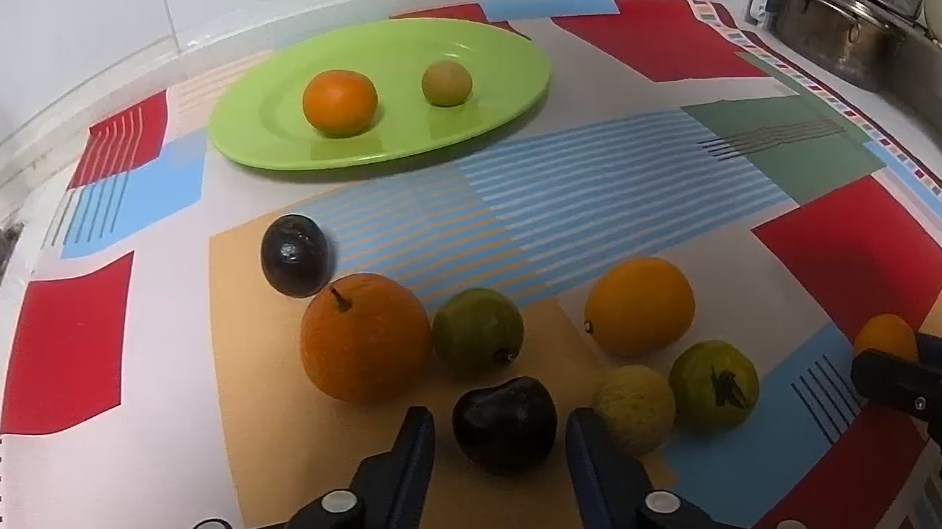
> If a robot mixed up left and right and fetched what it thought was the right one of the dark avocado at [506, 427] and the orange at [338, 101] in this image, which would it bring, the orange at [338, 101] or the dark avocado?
the orange
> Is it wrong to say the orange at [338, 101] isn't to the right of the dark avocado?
no
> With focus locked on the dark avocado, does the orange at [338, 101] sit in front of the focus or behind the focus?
behind the focus
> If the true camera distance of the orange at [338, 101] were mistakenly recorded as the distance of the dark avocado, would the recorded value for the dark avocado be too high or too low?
too high
